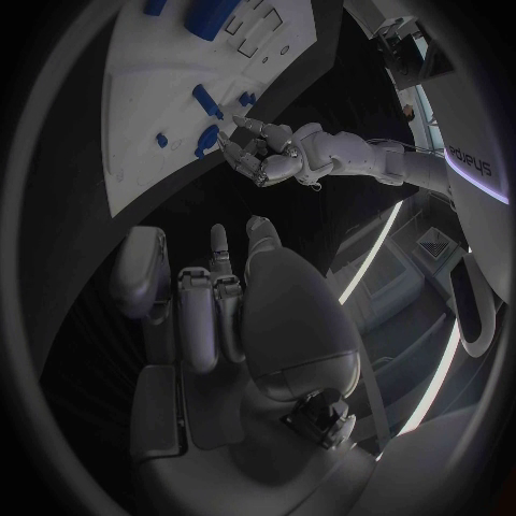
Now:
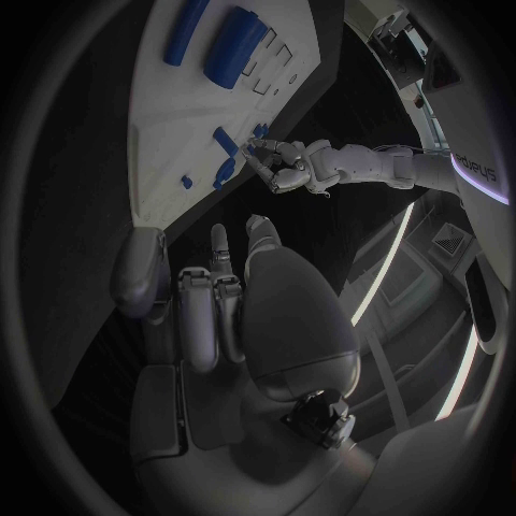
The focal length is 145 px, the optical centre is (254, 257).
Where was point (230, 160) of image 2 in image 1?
[213, 127]
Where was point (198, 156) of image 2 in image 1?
[176, 115]
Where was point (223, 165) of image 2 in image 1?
[205, 131]
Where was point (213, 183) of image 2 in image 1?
[194, 150]
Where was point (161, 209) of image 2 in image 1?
[136, 170]
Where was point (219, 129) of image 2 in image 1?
[200, 87]
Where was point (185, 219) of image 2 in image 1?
[164, 188]
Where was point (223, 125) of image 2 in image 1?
[204, 83]
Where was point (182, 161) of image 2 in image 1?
[158, 117]
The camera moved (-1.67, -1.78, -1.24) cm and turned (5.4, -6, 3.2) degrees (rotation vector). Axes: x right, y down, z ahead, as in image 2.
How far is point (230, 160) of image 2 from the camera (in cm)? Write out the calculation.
Same point in image 1: (213, 127)
Lens distortion: too large to triangulate
Depth by eye ≈ 30.4 cm
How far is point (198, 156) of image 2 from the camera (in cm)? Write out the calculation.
Same point in image 1: (176, 115)
Lens distortion: too large to triangulate
Depth by eye ≈ 17.7 cm
